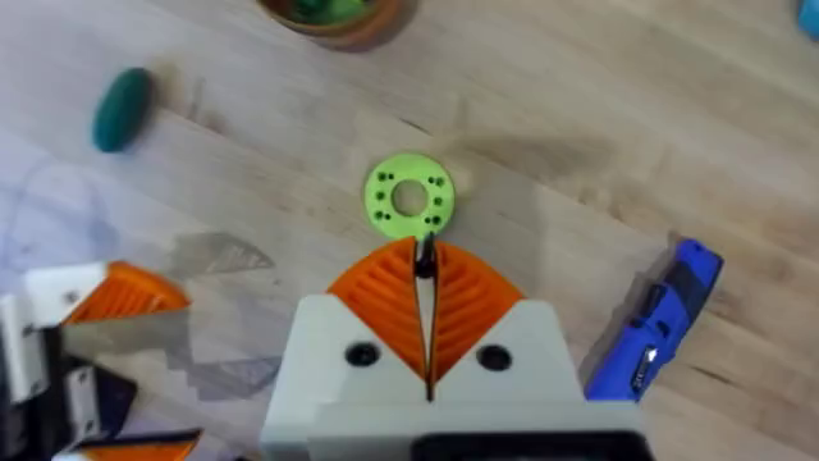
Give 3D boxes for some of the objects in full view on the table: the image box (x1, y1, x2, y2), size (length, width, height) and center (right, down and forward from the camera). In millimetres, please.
blue plastic object: [586, 239, 723, 401], [185, 49, 44], [246, 97, 477] mm

